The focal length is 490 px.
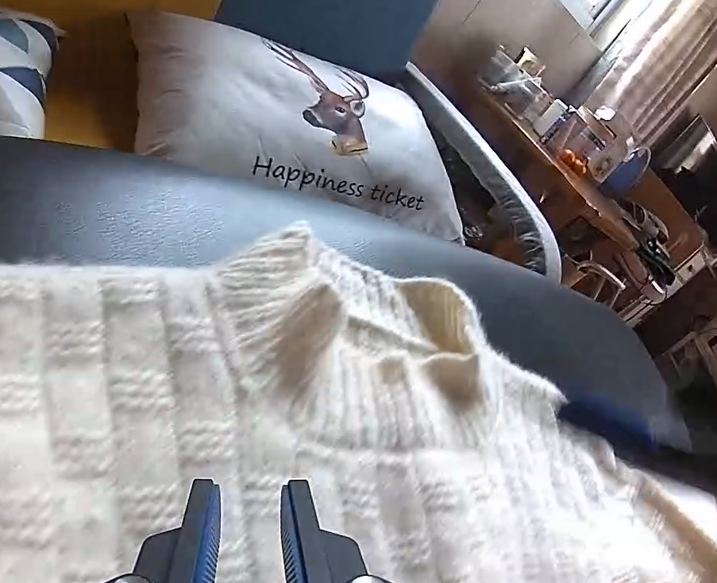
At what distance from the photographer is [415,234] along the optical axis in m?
0.361

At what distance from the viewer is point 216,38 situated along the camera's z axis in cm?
58.6

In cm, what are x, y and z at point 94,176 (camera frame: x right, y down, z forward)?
(-11.8, -5.7, 20.0)

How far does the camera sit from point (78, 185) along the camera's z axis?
19.0cm

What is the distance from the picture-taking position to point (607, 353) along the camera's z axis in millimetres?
511

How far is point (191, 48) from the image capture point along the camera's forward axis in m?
0.556

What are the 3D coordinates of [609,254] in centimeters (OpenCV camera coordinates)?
(80.6, -14.2, 142.0)

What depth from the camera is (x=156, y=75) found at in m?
0.528

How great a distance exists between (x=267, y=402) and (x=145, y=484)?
2.06 inches

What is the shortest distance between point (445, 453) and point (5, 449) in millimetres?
168

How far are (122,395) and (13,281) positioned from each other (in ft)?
0.166

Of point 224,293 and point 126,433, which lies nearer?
point 126,433

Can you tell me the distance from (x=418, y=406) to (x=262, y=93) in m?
0.496

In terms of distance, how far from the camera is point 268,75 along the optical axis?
0.598m

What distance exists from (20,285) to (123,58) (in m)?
0.651

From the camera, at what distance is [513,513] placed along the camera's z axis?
0.683 feet

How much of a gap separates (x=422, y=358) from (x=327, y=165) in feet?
1.442

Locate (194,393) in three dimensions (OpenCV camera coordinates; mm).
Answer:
(-51, 32, 145)

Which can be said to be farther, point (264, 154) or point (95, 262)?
point (264, 154)

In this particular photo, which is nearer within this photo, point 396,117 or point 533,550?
point 533,550

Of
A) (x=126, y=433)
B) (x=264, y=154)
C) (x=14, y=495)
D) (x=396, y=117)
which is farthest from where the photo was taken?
(x=396, y=117)

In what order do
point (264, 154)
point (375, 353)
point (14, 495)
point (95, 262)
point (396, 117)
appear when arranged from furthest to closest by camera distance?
point (396, 117)
point (264, 154)
point (375, 353)
point (95, 262)
point (14, 495)

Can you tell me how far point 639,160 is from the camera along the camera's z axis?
1.796 metres
